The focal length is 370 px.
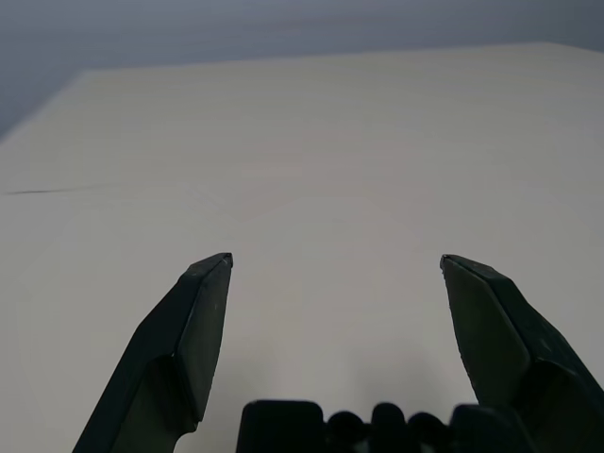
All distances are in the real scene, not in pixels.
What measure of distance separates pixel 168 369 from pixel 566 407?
0.249ft

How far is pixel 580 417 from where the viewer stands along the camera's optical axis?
6.5 centimetres

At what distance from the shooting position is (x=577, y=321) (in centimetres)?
21.3

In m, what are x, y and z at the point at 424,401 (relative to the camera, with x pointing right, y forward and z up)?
(0.058, 0.178, -0.083)

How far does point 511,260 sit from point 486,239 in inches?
0.99

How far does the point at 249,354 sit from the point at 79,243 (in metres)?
0.174

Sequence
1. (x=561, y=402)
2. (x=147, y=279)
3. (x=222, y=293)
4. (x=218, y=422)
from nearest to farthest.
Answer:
1. (x=561, y=402)
2. (x=222, y=293)
3. (x=218, y=422)
4. (x=147, y=279)

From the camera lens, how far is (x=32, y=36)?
25.88 inches

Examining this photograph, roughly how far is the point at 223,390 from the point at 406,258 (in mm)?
148

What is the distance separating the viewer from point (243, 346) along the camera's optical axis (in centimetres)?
20.7

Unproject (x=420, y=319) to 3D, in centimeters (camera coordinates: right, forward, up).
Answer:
(6.9, 21.9, -5.3)

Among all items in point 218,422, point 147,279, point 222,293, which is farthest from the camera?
point 147,279

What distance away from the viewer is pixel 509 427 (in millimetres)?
58

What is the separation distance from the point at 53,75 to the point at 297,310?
2.431ft

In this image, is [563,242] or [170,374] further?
[563,242]

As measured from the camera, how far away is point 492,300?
0.089m

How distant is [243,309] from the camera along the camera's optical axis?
0.229 meters

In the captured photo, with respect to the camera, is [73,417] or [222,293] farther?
[73,417]

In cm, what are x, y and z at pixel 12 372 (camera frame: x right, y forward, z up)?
(-15.5, 19.8, -7.7)

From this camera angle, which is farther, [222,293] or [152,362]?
[222,293]

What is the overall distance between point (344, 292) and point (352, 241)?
52 millimetres

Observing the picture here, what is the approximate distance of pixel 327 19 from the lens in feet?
2.225

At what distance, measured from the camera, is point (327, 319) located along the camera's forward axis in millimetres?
221
